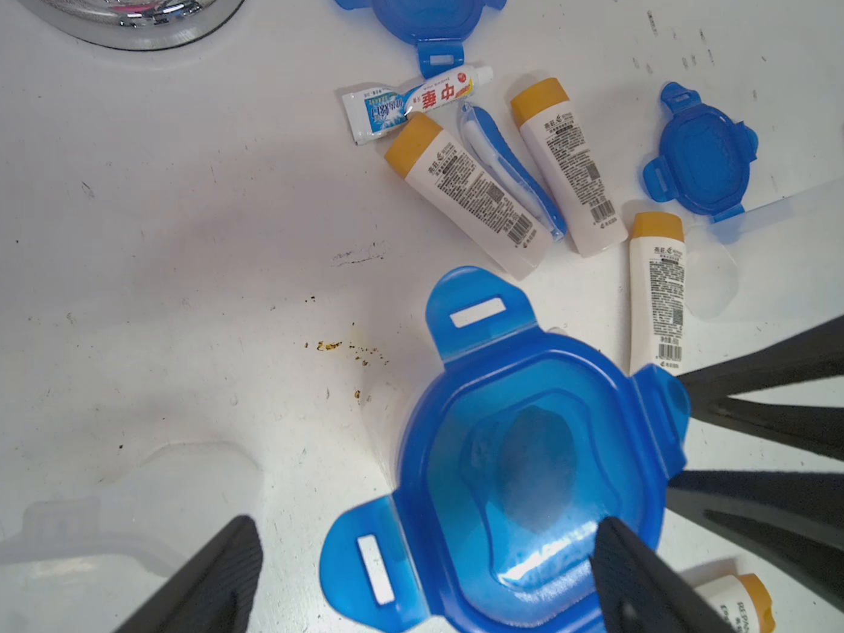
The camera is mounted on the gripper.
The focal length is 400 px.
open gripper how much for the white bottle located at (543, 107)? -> around 0.036 metres
